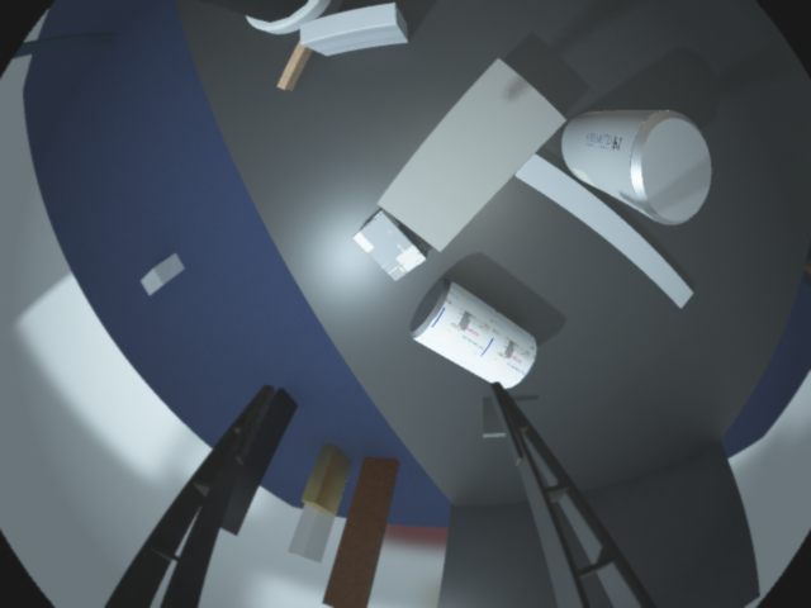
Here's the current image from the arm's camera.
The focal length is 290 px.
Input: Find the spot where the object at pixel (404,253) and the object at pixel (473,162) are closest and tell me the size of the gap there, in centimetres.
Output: 1.4
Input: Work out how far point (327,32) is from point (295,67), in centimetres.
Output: 6.2
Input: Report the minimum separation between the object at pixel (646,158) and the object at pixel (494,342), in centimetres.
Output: 14.7
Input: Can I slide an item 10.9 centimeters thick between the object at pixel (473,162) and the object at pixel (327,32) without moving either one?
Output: no
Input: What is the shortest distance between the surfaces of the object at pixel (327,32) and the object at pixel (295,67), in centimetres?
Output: 0.9
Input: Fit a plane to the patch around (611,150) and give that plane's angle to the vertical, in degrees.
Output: 0
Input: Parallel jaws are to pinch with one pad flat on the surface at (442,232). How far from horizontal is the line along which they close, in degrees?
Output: 90
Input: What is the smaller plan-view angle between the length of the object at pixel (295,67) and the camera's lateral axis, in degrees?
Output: 59
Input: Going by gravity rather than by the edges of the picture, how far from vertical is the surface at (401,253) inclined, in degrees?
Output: 90
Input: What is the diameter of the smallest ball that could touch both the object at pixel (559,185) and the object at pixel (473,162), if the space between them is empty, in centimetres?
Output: 0.4
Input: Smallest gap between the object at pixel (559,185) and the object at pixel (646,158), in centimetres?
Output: 0.5
